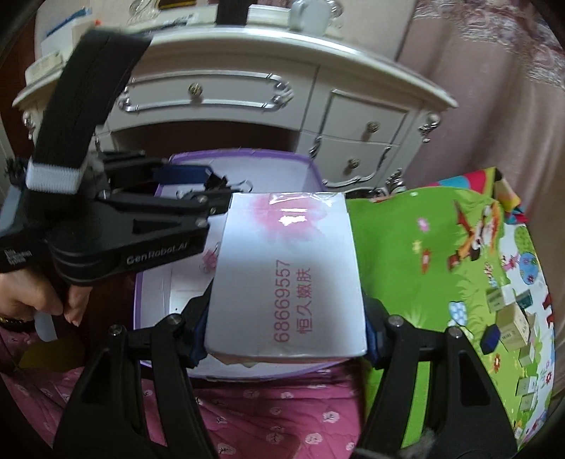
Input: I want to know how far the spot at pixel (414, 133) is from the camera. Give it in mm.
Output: around 450 millimetres
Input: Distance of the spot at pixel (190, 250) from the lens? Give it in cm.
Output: around 10.2 centimetres
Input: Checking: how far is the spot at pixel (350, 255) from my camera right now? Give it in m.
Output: around 0.097 metres
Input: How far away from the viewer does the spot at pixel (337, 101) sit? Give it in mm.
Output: around 372 millimetres
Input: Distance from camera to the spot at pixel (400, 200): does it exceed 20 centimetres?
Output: yes
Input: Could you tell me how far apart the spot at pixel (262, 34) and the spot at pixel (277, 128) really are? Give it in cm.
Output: around 23.5 centimetres
